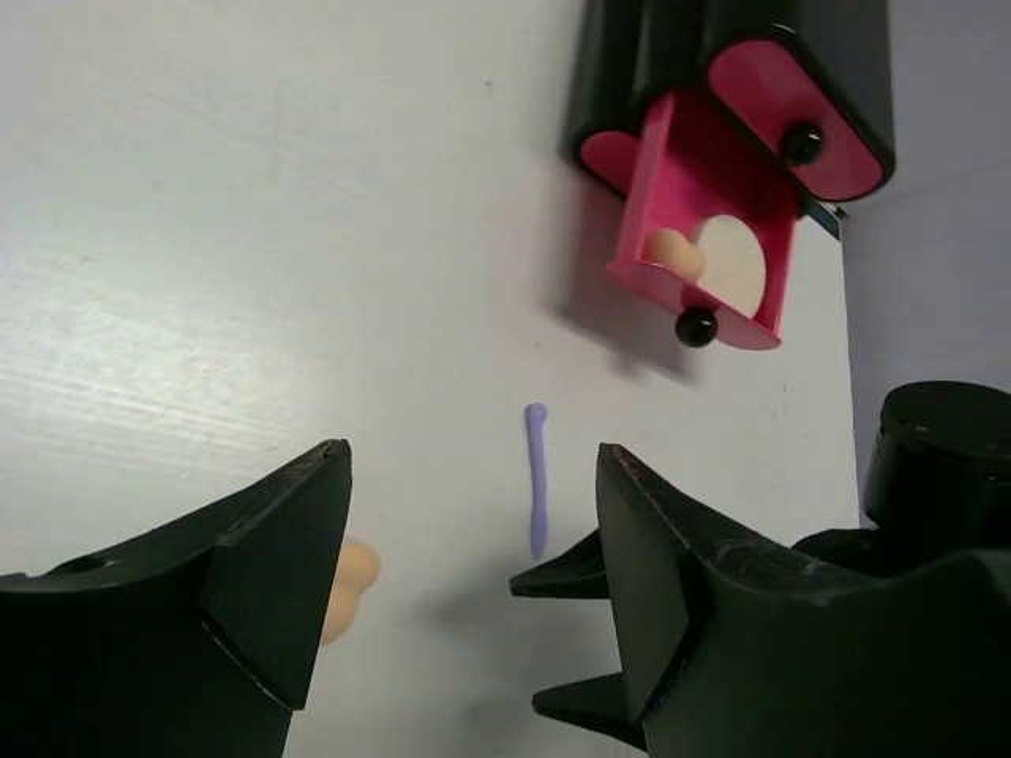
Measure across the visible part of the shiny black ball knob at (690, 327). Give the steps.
True size ≈ 2.9 cm
Endpoints: (676, 327), (717, 327)
Size in the image = 717 - 676 = 41 px
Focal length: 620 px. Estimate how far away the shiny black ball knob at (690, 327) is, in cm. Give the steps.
Depth = focal length × true size / size in the image = 620 × 2.9 / 41 = 43.9 cm
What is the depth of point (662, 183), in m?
0.46
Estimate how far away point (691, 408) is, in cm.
55.4
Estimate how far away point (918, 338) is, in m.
0.78
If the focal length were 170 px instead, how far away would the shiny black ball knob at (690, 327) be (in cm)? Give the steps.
Depth = focal length × true size / size in the image = 170 × 2.9 / 41 = 12.0 cm
